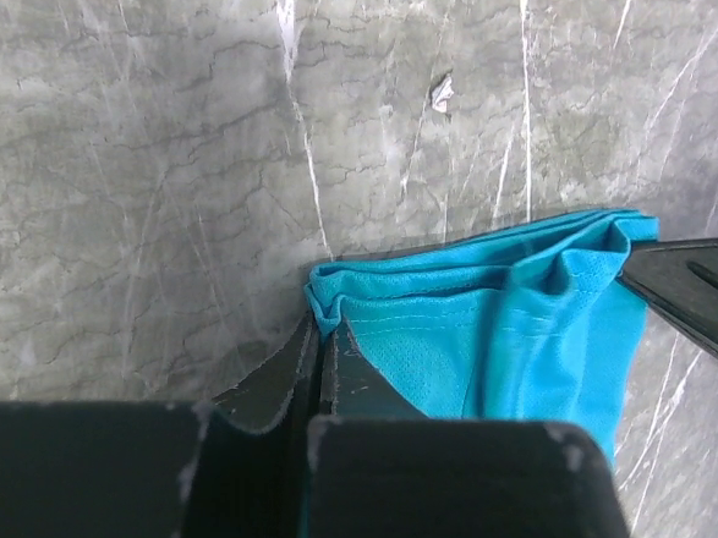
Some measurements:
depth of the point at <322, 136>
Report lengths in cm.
Approx. 14.3 centimetres
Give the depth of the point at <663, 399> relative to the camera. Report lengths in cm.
Approx. 32.1 centimetres
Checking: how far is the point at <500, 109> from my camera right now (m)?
Approx. 0.182 metres
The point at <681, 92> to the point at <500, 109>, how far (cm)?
Approx. 14.2 centimetres
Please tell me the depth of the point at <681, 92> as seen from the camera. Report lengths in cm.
Approx. 25.5 centimetres
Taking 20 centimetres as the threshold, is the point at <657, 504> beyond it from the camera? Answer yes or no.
Yes
